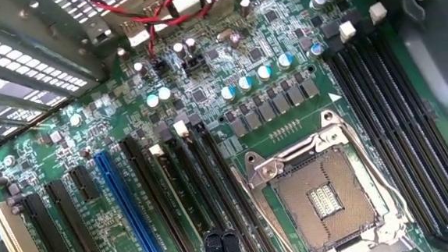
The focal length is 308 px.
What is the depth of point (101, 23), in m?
0.181
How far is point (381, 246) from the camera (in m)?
0.188
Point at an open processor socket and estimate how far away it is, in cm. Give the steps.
Pixel: (326, 203)
Opposite edges: (293, 224), (376, 167)
Size in the image = sqrt((376 - 293)**2 + (224 - 167)**2) = 101 px
Physical size ~ 6.4 cm
Depth = focal length * physical size / size in the image = 308 * 6.4 / 101 = 19.5 cm
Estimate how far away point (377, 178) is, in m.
0.196
